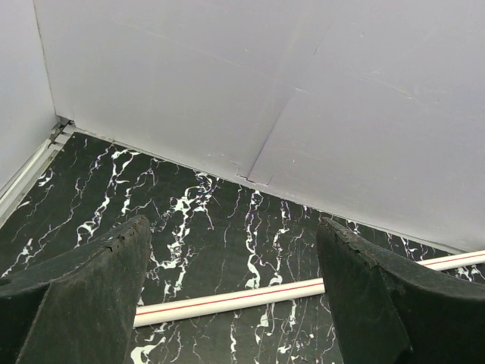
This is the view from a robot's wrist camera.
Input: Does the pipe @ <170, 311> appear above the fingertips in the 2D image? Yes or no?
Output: No.
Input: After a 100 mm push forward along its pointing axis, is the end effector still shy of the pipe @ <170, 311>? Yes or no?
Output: No
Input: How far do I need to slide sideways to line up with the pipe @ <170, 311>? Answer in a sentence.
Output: Laterally, the pipe @ <170, 311> lies away from the gripper tips by 3.5 in to the left.
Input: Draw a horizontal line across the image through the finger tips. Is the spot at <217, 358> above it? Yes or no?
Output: No.
